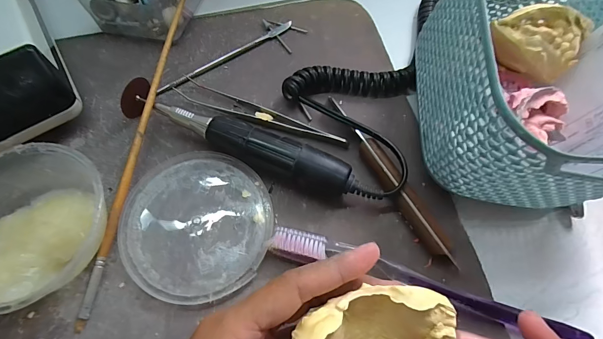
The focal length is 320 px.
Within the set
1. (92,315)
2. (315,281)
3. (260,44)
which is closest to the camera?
(315,281)

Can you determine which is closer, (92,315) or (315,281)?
(315,281)

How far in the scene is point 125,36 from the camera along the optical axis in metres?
0.29

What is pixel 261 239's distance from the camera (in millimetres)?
218

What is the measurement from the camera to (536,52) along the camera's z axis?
9.03 inches

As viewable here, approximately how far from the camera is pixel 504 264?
0.750 feet

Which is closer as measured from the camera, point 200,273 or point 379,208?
point 200,273

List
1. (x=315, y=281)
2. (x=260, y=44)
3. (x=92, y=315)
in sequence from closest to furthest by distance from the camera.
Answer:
(x=315, y=281) → (x=92, y=315) → (x=260, y=44)

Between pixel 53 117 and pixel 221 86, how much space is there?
12.9cm

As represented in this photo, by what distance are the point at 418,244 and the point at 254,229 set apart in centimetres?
11.1

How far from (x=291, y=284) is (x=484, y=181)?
0.417 ft

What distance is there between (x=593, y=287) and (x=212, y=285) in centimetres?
24.2

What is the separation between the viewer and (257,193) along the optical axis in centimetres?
23.3

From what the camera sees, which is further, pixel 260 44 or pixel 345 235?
pixel 260 44

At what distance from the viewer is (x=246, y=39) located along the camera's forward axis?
298mm

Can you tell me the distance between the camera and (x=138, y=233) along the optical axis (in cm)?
21.4

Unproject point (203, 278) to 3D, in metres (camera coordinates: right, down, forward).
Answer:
(-0.064, 0.071, 0.205)

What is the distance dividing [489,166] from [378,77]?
0.12m

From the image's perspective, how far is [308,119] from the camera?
0.866ft

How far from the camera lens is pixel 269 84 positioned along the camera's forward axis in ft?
0.91

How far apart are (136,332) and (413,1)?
349 millimetres

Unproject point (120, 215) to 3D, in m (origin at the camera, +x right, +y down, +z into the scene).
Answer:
(-0.127, 0.033, 0.215)

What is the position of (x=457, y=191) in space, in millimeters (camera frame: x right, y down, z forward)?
(99, 14, 221)
